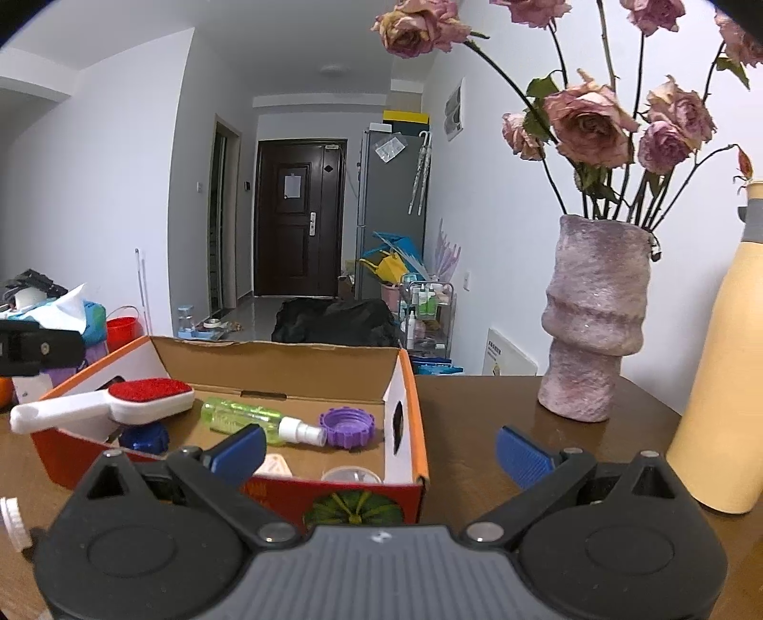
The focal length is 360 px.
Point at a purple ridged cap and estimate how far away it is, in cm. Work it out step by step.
Location: (348, 427)
Endpoints: (324, 428), (374, 428)
Span in the image = 374 − 324 = 50 px
True span ≈ 4.7 cm
Distance = focal length × true span / span in the image = 360 × 4.7 / 50 = 33.8 cm
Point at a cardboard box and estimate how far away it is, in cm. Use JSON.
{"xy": [298, 379], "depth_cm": 41.6}
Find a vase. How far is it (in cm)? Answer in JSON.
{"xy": [594, 313], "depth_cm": 34.5}
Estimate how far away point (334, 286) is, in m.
4.77
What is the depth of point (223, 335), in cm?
283.0
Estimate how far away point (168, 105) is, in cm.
191.1
